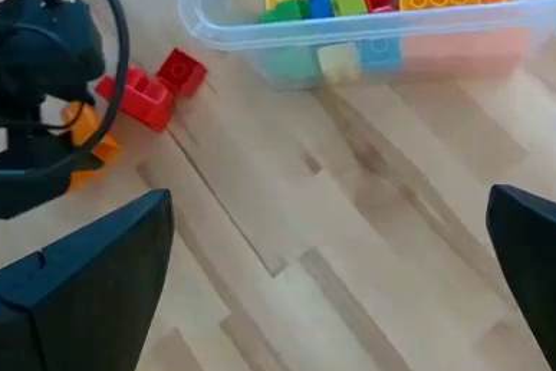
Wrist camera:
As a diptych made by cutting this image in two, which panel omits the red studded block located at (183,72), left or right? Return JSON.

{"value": "right"}

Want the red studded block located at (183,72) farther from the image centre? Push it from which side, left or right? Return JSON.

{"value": "right"}

